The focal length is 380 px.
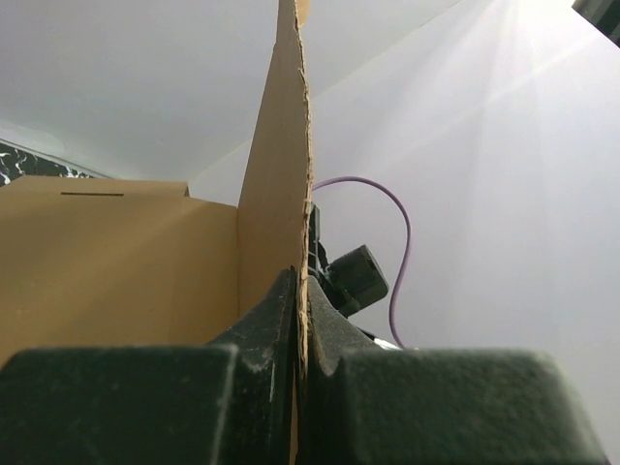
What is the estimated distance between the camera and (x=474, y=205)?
2.411 ft

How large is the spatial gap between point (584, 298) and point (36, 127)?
0.963 meters

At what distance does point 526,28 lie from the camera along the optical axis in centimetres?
76.1

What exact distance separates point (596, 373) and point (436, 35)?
72.2 cm

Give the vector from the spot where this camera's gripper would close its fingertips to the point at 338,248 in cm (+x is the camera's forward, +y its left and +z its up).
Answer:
(66.3, -7.8, -0.9)

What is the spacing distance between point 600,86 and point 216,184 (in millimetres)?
820

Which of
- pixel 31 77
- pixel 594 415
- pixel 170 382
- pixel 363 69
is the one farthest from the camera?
pixel 363 69

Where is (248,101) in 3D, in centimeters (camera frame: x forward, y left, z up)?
(81.6, 11.7, 28.8)

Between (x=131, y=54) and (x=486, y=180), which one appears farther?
(x=486, y=180)

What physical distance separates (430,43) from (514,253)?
48.0 cm

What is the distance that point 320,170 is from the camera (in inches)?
33.77

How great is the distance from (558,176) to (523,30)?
1.036 ft

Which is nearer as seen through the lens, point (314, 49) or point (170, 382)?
point (170, 382)

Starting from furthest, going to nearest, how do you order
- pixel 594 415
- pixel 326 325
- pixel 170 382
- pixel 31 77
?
pixel 594 415, pixel 31 77, pixel 326 325, pixel 170 382

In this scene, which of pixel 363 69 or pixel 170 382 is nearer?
pixel 170 382

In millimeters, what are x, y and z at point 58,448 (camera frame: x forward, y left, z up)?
(29, 19, -16)

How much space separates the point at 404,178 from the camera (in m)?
0.788

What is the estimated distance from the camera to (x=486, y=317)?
0.700 m

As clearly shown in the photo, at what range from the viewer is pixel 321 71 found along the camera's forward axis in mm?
809

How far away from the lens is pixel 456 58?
0.794 m

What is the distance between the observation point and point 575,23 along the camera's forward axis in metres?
0.736

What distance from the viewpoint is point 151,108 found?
2.279 feet

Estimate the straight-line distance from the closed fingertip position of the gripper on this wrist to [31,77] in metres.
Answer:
0.592

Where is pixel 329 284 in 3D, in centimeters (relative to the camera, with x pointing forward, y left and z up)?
(46.4, -3.3, -6.0)

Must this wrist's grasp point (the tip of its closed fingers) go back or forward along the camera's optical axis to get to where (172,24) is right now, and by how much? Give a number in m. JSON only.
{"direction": "forward", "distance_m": 0.425}

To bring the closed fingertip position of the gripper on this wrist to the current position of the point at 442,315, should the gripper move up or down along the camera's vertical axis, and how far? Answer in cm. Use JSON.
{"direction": "down", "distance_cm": 13.5}

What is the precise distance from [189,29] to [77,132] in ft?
0.866
